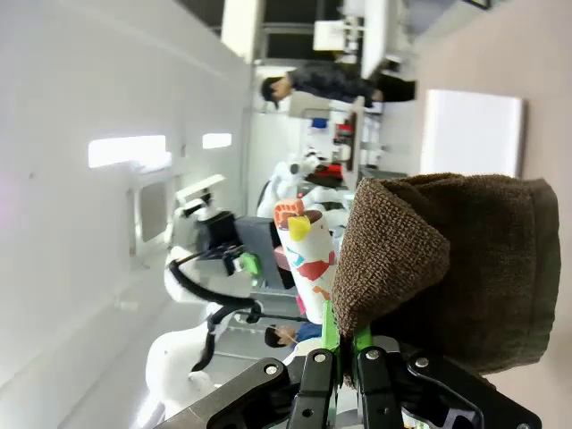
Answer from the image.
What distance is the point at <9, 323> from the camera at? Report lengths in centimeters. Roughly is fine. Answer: 126cm
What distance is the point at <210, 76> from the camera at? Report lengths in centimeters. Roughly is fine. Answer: 374cm
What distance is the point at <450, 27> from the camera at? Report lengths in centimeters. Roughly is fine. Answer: 195cm
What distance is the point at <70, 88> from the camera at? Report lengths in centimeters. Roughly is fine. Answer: 161cm
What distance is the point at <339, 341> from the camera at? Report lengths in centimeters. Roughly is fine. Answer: 11cm
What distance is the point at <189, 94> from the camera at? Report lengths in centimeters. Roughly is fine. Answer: 328cm
